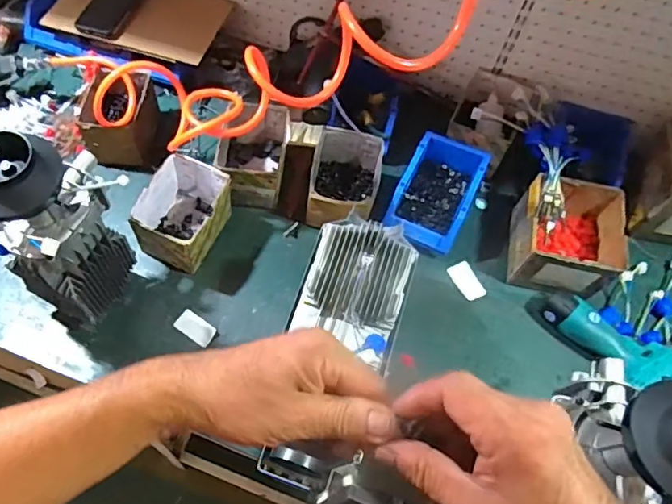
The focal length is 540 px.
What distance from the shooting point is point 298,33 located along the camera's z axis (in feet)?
3.503

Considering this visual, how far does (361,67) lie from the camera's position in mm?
1026

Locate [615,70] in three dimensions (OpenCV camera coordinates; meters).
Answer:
(0.439, -0.286, 0.959)

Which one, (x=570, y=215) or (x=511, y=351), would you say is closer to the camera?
(x=511, y=351)

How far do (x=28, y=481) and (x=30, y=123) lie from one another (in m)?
0.875

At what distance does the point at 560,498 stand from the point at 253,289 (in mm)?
664

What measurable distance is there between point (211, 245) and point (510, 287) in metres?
0.494

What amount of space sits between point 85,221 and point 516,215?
0.688 meters

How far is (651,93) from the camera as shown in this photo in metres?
0.970

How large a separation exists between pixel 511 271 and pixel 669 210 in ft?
0.824

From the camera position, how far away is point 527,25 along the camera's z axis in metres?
0.940

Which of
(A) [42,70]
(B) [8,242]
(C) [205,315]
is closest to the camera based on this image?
(B) [8,242]

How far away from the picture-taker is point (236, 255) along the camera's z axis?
89.9 cm

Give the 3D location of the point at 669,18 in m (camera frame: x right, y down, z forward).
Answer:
(0.466, -0.329, 0.868)

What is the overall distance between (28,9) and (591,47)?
102.5 cm

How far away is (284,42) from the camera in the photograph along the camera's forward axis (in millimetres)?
1094

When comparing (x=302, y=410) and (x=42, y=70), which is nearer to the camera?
(x=302, y=410)

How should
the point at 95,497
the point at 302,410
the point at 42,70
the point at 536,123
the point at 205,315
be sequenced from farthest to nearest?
the point at 95,497 → the point at 42,70 → the point at 536,123 → the point at 205,315 → the point at 302,410

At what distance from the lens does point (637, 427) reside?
49.3cm

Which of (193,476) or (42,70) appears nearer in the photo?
(42,70)

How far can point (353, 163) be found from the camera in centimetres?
97.2

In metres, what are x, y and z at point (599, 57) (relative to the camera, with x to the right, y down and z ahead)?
(0.411, -0.305, 0.949)

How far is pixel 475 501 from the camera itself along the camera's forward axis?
0.926 feet
